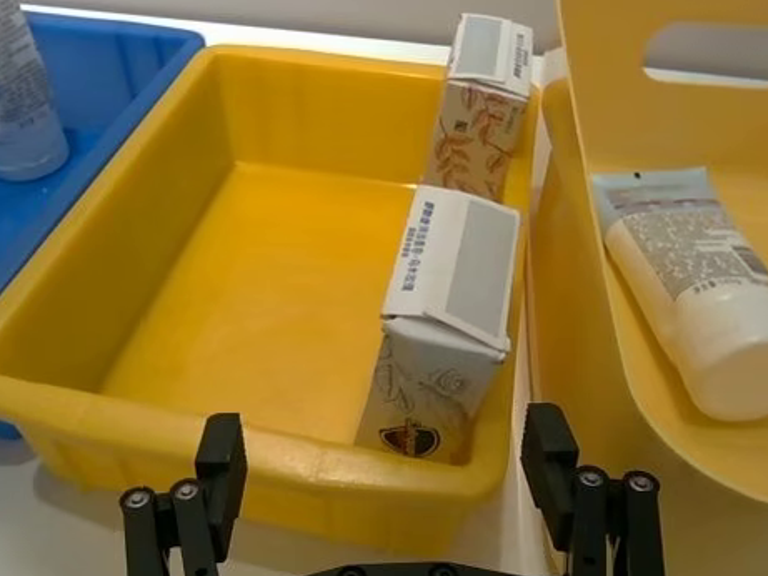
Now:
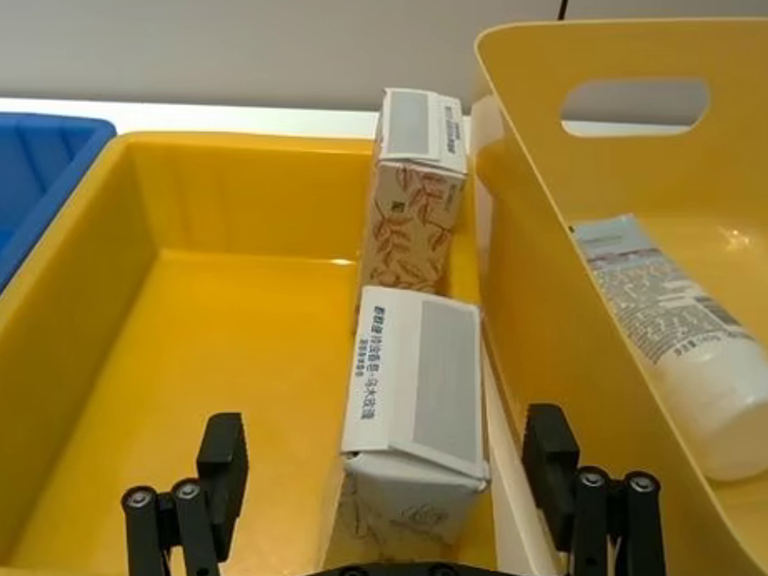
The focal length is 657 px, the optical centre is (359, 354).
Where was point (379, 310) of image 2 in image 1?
[428, 205]
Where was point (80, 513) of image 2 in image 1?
[149, 381]
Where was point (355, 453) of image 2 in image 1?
[393, 316]
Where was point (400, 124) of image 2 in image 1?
[471, 46]
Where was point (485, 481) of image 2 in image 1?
[505, 353]
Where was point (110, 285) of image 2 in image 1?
[189, 186]
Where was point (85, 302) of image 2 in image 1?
[167, 197]
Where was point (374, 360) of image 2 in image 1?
[419, 245]
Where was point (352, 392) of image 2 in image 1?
[396, 269]
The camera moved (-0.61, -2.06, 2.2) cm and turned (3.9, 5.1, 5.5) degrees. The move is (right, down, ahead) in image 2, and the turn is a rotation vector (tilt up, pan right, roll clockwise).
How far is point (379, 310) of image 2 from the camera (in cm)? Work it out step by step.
In image 1: (428, 205)
Lens distortion: small
Corrected for the turn = (428, 205) rotated by (-3.9, -5.1, -5.5) degrees = (357, 249)
Shift in y = 249 - 310 = -61 px
Pixels from centre = 249 - 354 = -105 px
Depth = (focal length * move down - pixels from centre * move ahead) / shift = (657 * (-2.06) - (-105) * 2.2) / (-61) = (-1353.42 - (-231)) / (-61) = -1122.42 / (-61) = 18.4 cm
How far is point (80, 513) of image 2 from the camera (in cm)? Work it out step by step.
In image 1: (149, 381)
Lens distortion: small
Corrected for the turn = (149, 381) rotated by (-3.9, -5.1, -5.5) degrees = (87, 451)
Shift in y = 451 - 513 = -62 px
Pixels from centre = 451 - 354 = 97 px
Depth = (focal length * move down - pixels from centre * move ahead) / shift = (657 * (-2.06) - 97 * 2.2) / (-62) = (-1353.42 - 213.4) / (-62) = -1566.82 / (-62) = 25.3 cm
